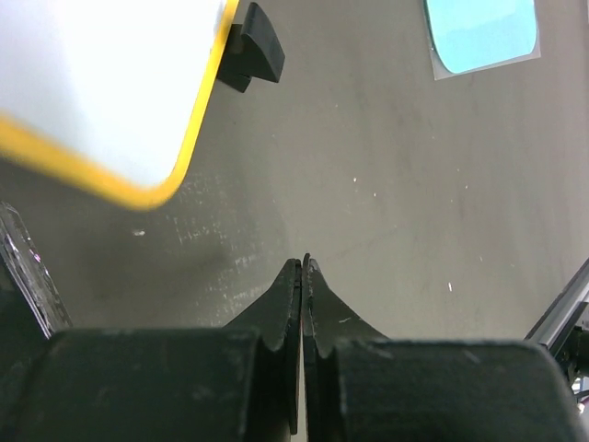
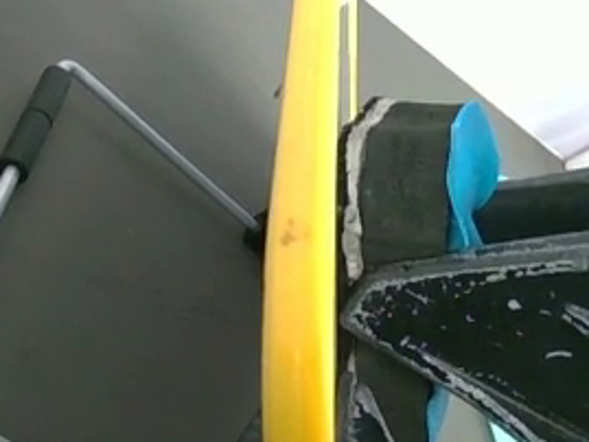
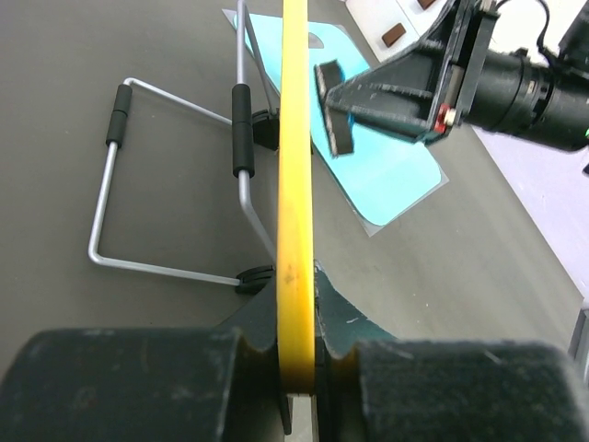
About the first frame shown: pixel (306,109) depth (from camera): 19.7 centimeters.
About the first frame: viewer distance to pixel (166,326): 14.8 centimeters.
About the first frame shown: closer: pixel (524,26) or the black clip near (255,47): The black clip near (255,47).
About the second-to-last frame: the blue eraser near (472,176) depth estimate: 15.2 centimeters.
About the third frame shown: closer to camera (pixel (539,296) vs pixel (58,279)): Pixel (58,279).
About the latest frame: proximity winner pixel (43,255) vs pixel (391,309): Pixel (43,255).
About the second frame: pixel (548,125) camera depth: 78.6 centimeters.
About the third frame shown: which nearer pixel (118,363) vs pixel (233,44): Pixel (118,363).
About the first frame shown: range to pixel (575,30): 55.3 centimeters.
